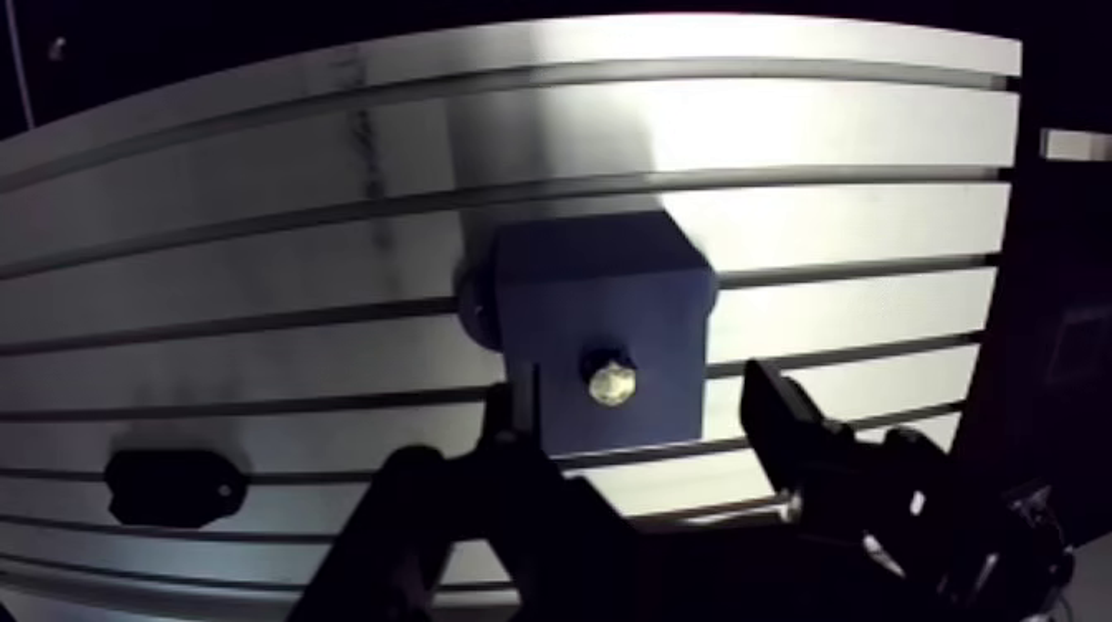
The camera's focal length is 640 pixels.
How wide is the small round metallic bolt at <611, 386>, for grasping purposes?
About 0.016 m
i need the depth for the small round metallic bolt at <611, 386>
About 0.224 m
